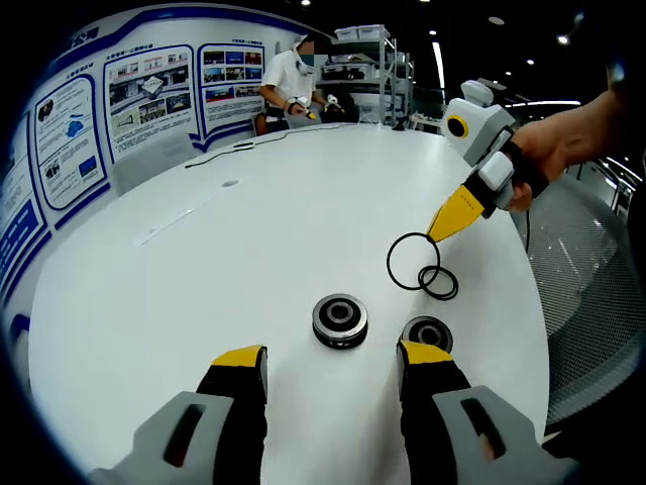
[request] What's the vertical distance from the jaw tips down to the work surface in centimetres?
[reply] The drop is 3.7 centimetres.
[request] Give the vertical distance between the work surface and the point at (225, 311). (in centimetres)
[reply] Its height is 0.0 centimetres.
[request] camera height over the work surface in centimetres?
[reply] The camera is at 15.5 centimetres.
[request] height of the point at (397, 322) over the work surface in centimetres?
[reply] It's 0.0 centimetres up.
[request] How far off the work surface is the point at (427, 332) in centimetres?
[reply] Its height is 2.0 centimetres.
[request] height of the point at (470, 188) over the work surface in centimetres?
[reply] It's 10.5 centimetres up.
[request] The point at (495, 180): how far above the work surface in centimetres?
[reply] Its height is 11.7 centimetres.
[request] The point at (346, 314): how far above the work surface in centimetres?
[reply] Its height is 1.9 centimetres.
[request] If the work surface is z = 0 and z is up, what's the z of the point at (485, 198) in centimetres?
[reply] It's 10.1 centimetres up.
